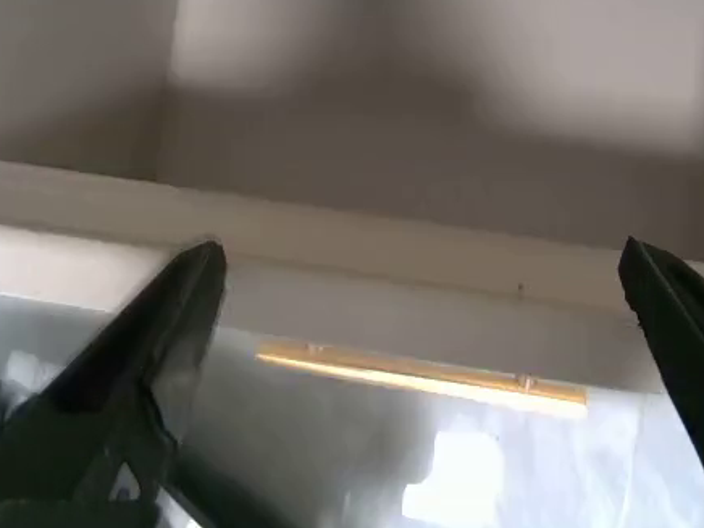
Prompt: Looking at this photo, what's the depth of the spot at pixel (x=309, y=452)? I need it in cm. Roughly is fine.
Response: 33

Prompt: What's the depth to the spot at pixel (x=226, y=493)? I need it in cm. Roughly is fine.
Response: 34

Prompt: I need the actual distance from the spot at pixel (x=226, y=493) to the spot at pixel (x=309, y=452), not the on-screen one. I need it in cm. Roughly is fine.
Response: 6

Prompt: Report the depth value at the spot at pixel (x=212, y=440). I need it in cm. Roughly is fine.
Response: 34

